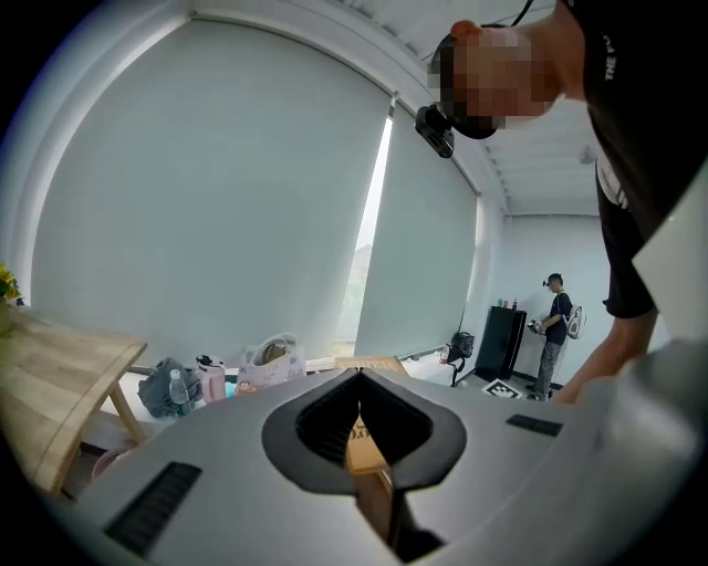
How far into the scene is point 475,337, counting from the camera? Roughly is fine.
174 cm

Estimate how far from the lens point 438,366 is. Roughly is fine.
132 cm

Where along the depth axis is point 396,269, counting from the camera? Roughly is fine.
107 cm

